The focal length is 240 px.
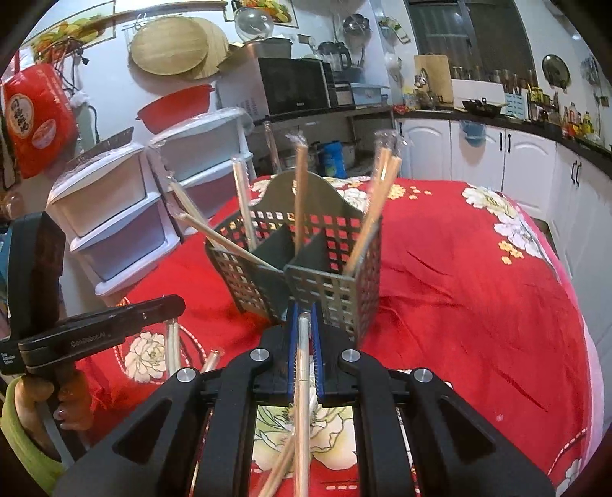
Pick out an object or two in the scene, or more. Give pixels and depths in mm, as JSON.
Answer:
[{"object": "tablecloth", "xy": [478, 306], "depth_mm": 211}, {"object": "dark grey perforated utensil holder", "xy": [333, 283], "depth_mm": 176}]

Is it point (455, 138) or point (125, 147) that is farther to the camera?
point (455, 138)

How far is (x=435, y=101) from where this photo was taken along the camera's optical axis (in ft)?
4.732

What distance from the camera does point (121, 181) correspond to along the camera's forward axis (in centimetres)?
50.5

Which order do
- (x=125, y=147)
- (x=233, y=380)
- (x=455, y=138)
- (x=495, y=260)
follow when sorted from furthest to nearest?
1. (x=455, y=138)
2. (x=125, y=147)
3. (x=495, y=260)
4. (x=233, y=380)

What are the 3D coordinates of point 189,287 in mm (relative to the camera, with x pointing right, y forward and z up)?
(-193, 363, -61)

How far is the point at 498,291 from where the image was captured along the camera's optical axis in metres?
0.215

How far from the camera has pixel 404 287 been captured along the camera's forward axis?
26.7cm

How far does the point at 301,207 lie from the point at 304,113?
0.887m

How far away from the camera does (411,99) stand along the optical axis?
62.50 inches

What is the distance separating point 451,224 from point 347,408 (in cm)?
34.2

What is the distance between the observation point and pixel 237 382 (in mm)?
61

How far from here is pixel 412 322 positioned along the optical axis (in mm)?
226

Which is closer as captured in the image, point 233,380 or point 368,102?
point 233,380

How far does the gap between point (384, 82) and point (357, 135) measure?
56.6cm

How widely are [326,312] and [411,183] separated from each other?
0.451m

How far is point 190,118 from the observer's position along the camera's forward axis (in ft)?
1.892

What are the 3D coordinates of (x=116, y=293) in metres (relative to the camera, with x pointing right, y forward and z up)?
(-0.576, 0.542, -0.129)
